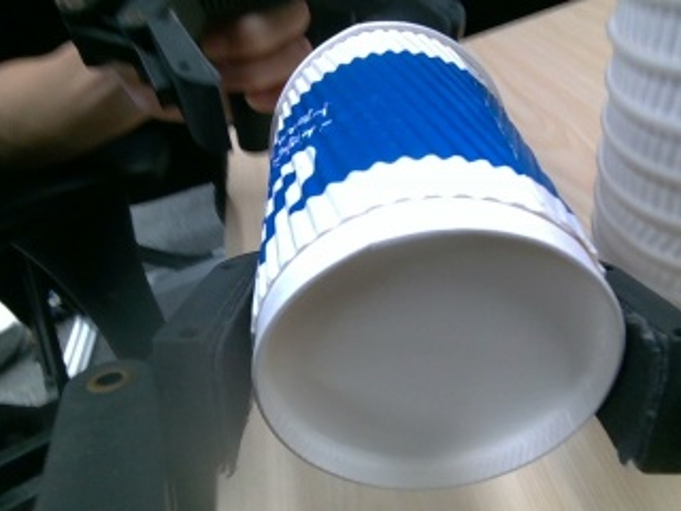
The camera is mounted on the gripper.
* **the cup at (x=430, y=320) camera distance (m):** 0.068
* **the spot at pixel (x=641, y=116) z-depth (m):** 0.117
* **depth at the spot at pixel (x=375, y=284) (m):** 0.063
